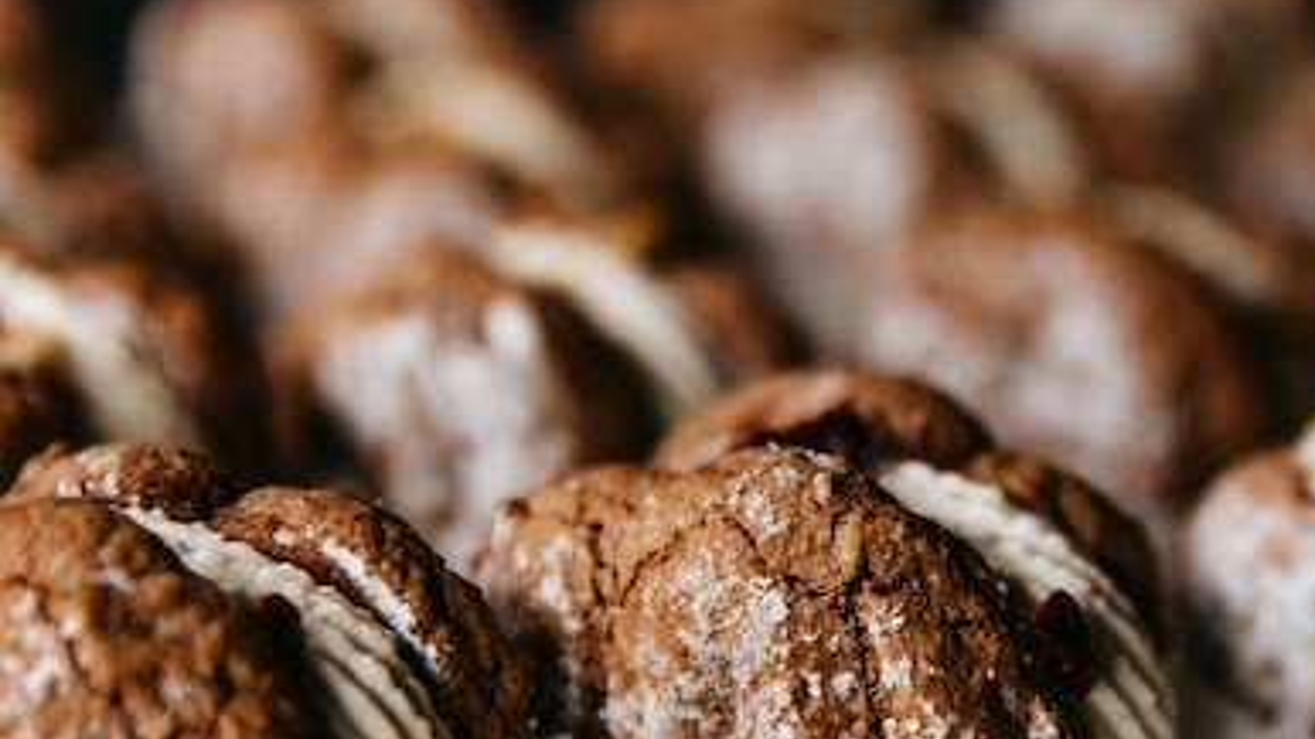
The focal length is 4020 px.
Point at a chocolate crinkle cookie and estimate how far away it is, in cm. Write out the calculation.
Location: (849, 621)
Edges: (488, 539), (1177, 703)
Span in pixels = sqrt((1177 - 488)^2 + (703 - 539)^2) = 708 px
Real span ≈ 5.4 cm
Depth = focal length * real span / span in pixels = 4020 * 5.4 / 708 = 30.7 cm
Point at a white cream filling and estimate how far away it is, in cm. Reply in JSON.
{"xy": [359, 730], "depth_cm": 28.5}
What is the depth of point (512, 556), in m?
0.312
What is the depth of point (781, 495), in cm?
30.5
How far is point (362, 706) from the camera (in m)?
0.285
